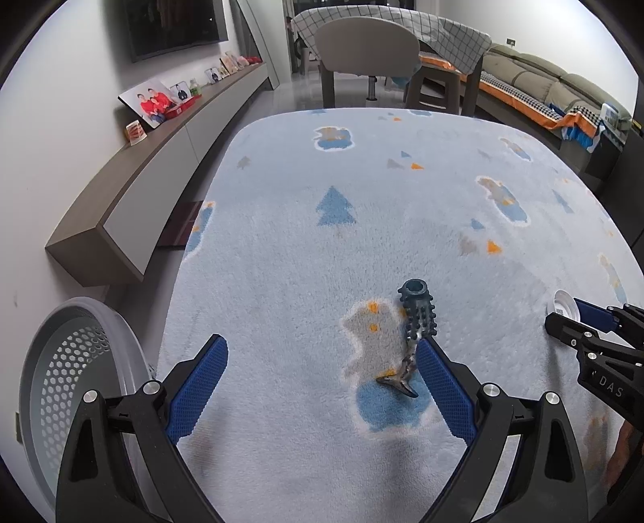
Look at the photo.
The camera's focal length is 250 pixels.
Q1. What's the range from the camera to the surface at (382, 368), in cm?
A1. The surface at (382, 368) sits about 13.6 cm away.

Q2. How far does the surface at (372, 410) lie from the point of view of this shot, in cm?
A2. The camera is 12.1 cm from the surface at (372, 410).

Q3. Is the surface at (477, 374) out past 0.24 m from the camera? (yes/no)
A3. No

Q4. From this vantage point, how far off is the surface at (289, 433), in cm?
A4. 11.5 cm from the camera.

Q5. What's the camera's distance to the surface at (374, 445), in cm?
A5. 10.9 cm, roughly.

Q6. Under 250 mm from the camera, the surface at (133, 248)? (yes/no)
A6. No

